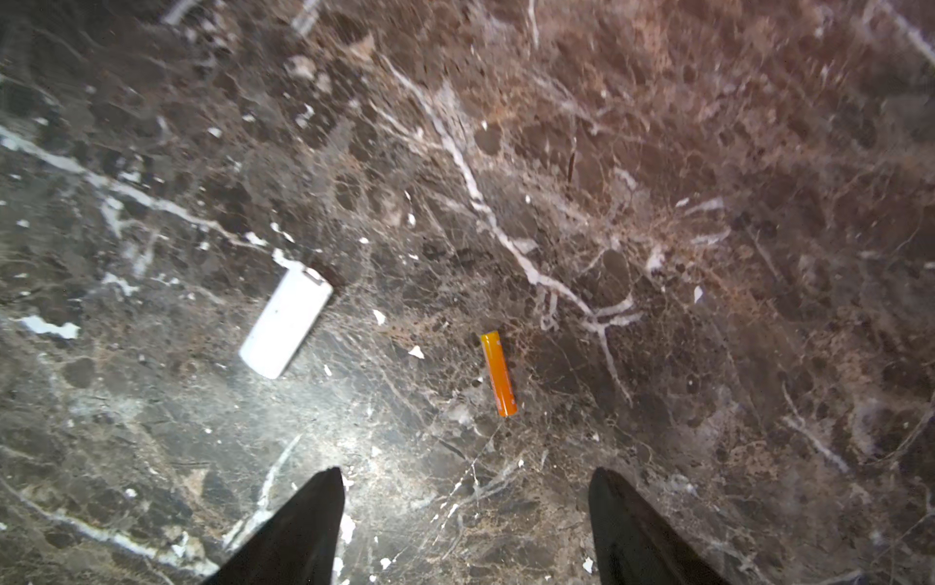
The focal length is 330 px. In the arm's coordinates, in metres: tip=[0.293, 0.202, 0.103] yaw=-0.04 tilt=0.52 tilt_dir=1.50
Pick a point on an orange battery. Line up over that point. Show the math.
Orange battery: pixel (491, 340)
Going straight down, the gripper lands at: (458, 406)
Gap right in the image ≈ 0.019 m
Gap up in the image ≈ 0.036 m
Image right, in the arm's axes = (cos(yaw), sin(yaw)) = (cos(-0.04), sin(-0.04)) = (0.999, -0.040)
Image up, in the arm's axes = (-sin(yaw), cos(yaw)) = (0.040, 0.999)
Move = gap right * image right + gap up * image up = 0.019 * (0.999, -0.040) + 0.036 * (0.040, 0.999) = (0.020, 0.035) m
Goal = tip + move = (0.293, 0.202) + (0.020, 0.035) = (0.313, 0.237) m
Distance to move = sqrt(0.020^2 + 0.035^2) = 0.040 m
Lined up before moving (within 0.02 m)? 0.040 >= 0.02, so no
